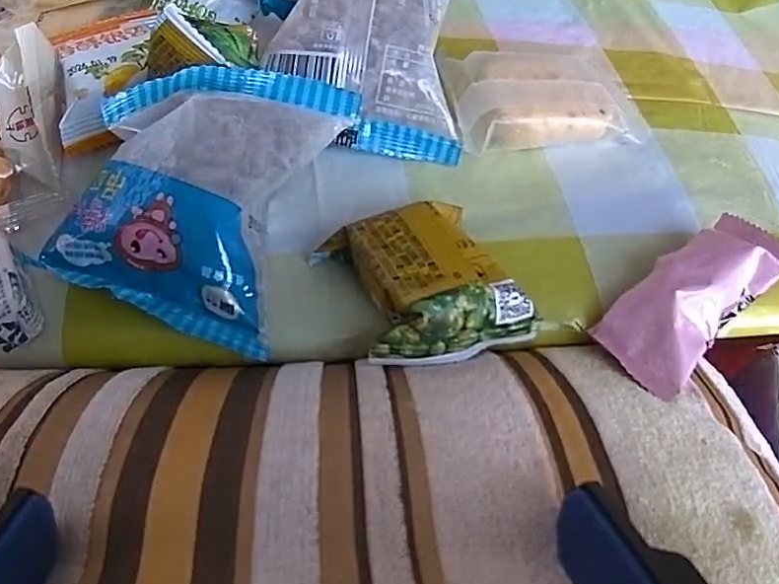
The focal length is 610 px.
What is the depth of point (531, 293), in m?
0.181
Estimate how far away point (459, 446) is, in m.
0.125
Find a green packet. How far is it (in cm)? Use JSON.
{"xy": [450, 301], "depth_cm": 15.2}
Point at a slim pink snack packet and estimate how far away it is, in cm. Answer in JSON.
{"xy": [658, 331], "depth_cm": 15.5}
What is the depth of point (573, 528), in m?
0.096
